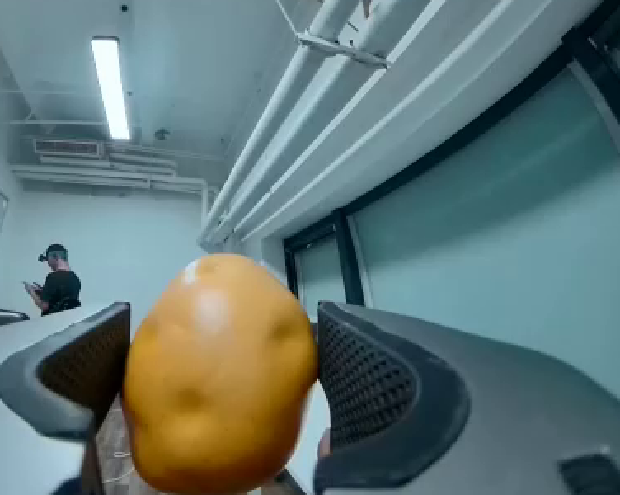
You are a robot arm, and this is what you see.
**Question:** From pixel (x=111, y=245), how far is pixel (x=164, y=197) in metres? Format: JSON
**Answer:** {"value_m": 1.05}

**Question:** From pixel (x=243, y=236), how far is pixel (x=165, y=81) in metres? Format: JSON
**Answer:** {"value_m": 2.11}

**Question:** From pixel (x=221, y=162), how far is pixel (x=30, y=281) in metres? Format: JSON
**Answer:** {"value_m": 3.24}

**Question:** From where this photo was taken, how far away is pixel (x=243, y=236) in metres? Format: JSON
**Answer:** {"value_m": 3.16}

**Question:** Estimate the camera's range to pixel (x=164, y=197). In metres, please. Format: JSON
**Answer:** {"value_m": 3.17}

